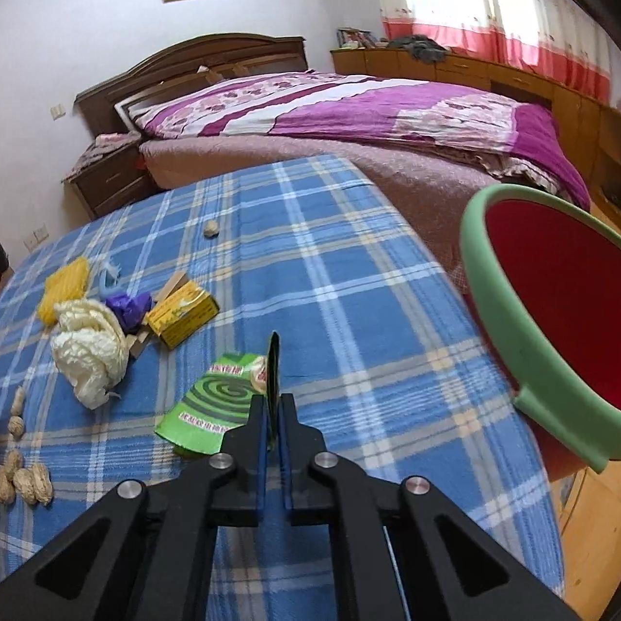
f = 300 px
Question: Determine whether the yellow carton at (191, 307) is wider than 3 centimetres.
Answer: Yes

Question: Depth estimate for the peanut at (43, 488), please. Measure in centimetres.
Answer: 12.4

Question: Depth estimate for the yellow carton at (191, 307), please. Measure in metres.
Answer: 0.181

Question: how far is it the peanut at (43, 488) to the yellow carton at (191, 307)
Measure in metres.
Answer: 0.156

